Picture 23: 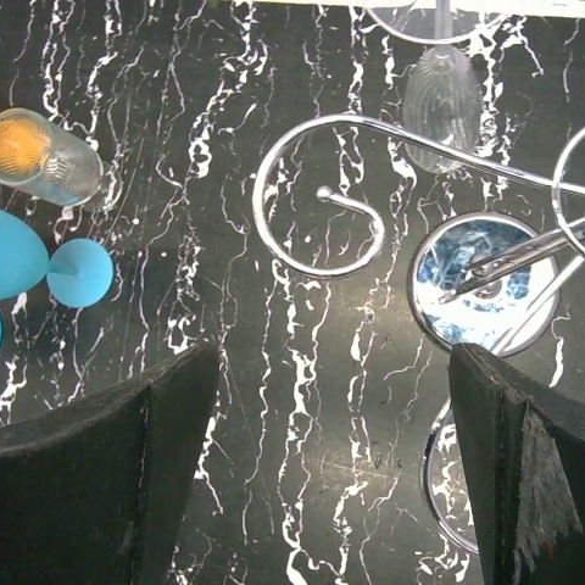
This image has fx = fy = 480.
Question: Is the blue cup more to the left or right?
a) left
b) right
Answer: a) left

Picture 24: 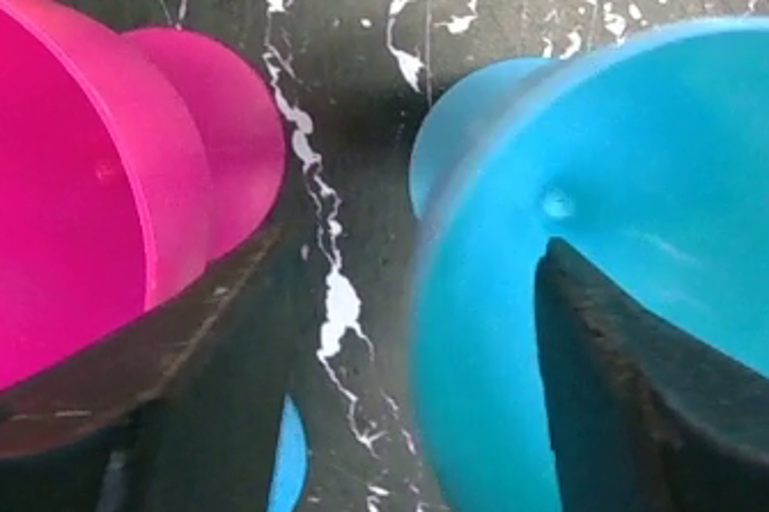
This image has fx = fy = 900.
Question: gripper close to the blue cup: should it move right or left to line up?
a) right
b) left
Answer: a) right

